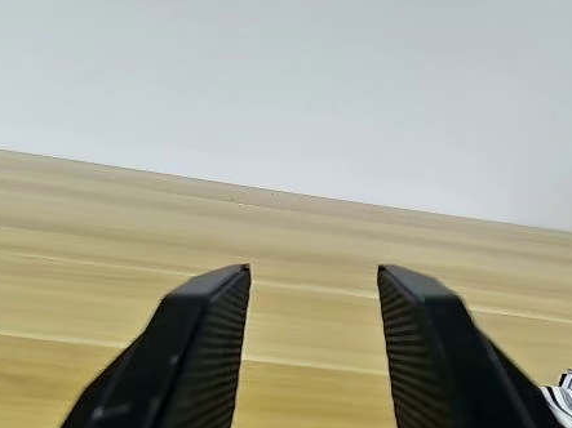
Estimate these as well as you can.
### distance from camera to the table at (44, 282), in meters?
Around 0.289 meters.

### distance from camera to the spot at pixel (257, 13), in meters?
Around 0.555 meters.

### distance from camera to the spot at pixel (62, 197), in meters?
Around 0.468 meters.

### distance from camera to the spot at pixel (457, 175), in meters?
Around 0.637 meters.

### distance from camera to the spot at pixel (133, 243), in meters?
Around 0.374 meters.

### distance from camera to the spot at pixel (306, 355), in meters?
Around 0.248 meters.

